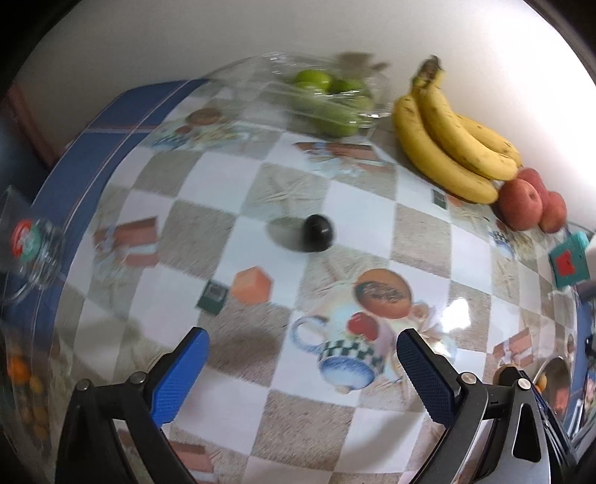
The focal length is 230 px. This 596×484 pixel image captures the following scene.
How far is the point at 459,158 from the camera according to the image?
0.19 metres

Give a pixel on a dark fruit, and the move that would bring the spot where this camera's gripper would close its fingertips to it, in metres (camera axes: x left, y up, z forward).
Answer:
[319,232], offset (-0.013, 0.056, 0.033)

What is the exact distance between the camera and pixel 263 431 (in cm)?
13.3

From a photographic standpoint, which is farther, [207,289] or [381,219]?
[381,219]

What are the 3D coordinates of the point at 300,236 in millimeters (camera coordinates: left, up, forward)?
(1, 21, 186)

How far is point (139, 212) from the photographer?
0.18 m

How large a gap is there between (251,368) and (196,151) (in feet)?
0.72

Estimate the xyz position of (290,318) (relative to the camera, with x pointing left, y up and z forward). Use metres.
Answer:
(0.008, -0.041, 0.163)

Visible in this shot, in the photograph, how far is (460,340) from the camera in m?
0.17

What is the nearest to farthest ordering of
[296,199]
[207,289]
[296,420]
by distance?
1. [296,420]
2. [207,289]
3. [296,199]

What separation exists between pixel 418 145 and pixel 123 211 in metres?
0.32

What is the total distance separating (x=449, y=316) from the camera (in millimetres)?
171

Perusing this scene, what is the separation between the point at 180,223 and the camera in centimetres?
18.1

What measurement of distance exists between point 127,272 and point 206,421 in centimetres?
14.3

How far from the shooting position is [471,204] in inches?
8.72

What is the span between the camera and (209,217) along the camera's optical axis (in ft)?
0.60

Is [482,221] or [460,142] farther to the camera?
[482,221]

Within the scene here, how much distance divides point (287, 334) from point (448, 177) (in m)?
0.23
